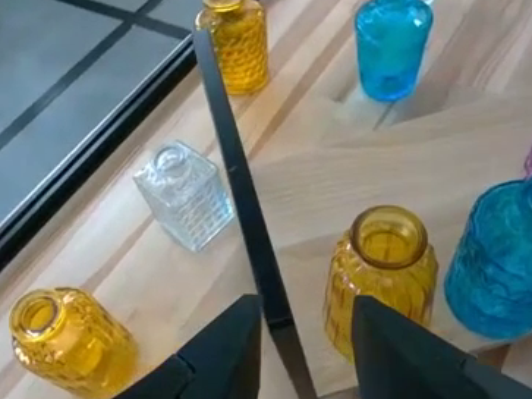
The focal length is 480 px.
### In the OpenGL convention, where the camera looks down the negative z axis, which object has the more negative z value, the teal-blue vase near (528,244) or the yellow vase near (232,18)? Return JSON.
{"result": "the yellow vase"}

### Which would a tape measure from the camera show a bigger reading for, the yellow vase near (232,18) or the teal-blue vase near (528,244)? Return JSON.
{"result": "the yellow vase"}

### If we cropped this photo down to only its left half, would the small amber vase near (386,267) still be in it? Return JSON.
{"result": "no"}

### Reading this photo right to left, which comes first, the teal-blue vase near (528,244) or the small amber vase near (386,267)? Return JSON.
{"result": "the teal-blue vase"}

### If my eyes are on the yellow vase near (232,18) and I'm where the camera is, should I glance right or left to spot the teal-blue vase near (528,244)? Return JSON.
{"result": "right"}

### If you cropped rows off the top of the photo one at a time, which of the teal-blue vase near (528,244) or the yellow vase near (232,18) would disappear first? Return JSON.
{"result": "the yellow vase"}

